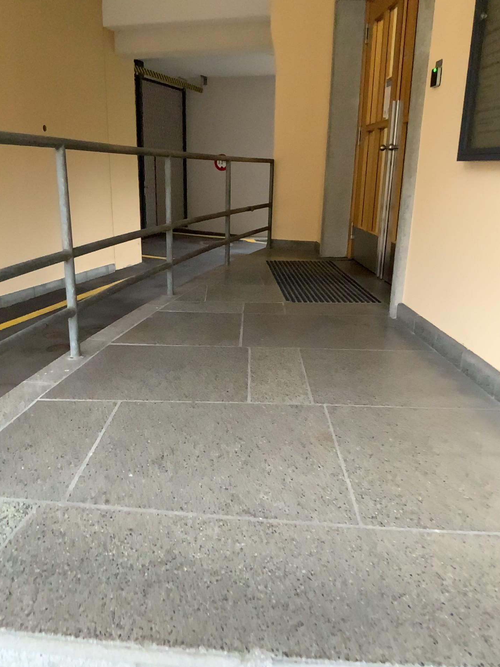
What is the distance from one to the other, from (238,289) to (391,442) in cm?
234

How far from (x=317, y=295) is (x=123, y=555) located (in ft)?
9.22

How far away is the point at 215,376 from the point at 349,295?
1.82m

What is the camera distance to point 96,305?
2642mm

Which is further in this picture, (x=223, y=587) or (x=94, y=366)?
(x=94, y=366)

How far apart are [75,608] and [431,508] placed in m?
0.88

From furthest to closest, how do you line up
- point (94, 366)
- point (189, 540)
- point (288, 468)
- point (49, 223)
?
point (94, 366) → point (49, 223) → point (288, 468) → point (189, 540)

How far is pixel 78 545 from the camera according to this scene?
1.28 m

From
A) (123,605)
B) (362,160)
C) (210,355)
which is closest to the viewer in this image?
(123,605)

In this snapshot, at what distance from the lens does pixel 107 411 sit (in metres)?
1.98

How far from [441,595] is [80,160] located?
220 cm

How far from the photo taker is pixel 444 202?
2725mm

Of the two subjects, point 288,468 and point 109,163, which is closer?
point 288,468

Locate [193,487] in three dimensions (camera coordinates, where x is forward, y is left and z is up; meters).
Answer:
(1.52, 0.15, -0.42)

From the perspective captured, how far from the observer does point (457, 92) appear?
8.41 feet

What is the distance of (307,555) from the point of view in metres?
1.26

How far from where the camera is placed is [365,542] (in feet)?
4.30

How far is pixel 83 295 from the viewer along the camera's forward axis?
8.28 feet

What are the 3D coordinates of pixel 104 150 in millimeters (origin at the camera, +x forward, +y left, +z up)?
(2672, 697, 879)

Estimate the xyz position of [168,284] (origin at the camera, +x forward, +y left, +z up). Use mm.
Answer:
(3604, 530, 316)

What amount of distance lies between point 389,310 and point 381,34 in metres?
2.40

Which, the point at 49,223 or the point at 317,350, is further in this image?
the point at 317,350

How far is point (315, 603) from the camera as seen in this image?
1.12 metres
